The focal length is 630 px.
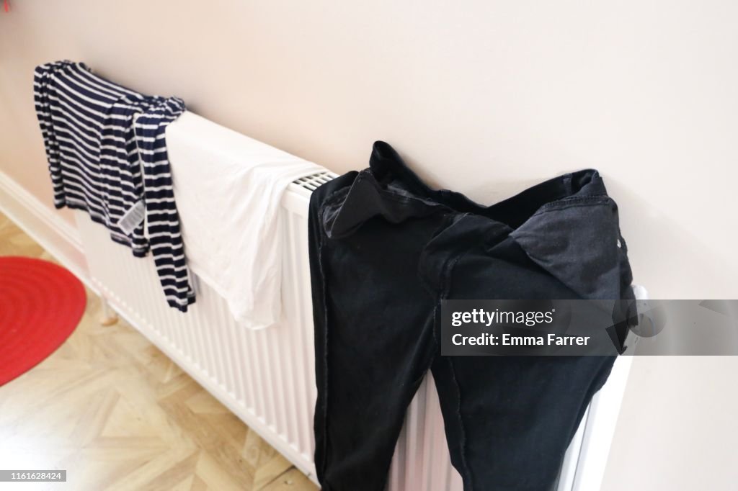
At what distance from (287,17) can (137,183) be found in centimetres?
49

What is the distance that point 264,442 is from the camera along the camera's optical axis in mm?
1542

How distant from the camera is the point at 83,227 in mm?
1723

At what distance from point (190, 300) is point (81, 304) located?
90cm

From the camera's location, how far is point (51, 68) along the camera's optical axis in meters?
1.46

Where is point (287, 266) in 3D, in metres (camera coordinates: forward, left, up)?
(1.06, 0.14, -0.04)

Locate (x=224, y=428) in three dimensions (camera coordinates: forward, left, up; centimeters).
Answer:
(159, 36, -46)

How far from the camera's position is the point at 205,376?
154cm

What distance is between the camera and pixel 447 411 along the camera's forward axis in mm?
824

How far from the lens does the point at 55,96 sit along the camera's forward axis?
1459 millimetres

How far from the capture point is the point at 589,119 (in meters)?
0.71

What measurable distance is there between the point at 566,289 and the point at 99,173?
42.8 inches

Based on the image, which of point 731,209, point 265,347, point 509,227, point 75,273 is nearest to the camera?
point 731,209

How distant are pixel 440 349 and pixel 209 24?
2.46 ft

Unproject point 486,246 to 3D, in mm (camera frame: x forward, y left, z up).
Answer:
(740, -139, -1)

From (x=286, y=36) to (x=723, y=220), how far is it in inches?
27.2

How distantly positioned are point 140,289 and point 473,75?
3.68 feet

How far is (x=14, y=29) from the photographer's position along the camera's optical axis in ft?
5.90

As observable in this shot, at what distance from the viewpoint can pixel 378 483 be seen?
102 cm

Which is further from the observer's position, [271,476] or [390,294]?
[271,476]

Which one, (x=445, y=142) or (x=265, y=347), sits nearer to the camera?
(x=445, y=142)

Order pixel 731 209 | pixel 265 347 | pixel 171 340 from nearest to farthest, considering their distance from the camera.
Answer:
pixel 731 209
pixel 265 347
pixel 171 340
